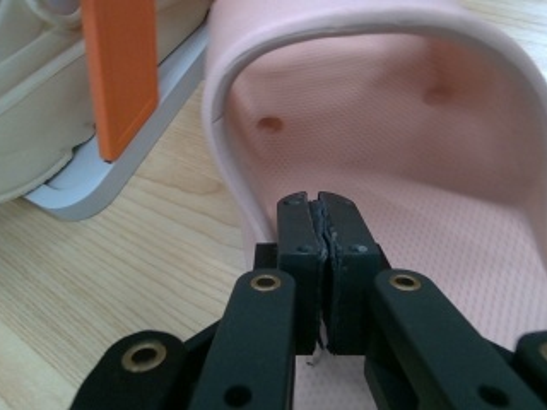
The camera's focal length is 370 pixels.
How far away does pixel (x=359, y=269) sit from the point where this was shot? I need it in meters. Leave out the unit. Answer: 0.077
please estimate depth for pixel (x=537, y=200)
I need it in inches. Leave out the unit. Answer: 4.3
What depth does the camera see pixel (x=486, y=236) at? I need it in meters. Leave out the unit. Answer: 0.118
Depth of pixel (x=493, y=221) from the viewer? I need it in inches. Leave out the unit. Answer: 4.8
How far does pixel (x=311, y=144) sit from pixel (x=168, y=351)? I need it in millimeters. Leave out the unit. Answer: 125
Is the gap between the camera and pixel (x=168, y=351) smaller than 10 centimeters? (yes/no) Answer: yes
